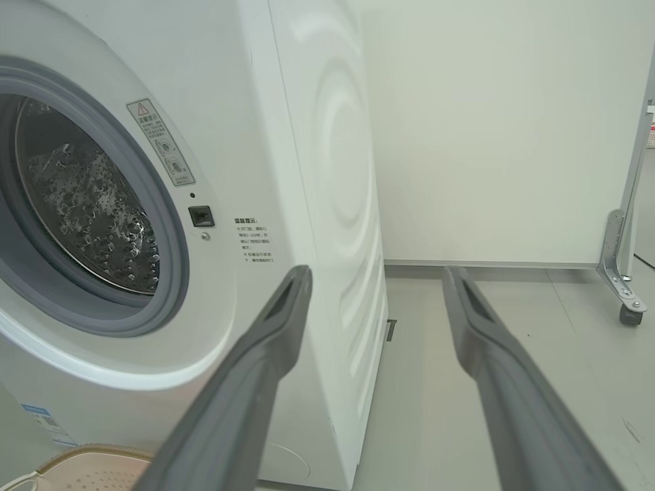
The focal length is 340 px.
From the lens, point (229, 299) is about fifteen inches away.
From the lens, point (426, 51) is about thirty-one inches away.
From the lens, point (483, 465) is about twenty inches away.
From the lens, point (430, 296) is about thirty-nine inches away.
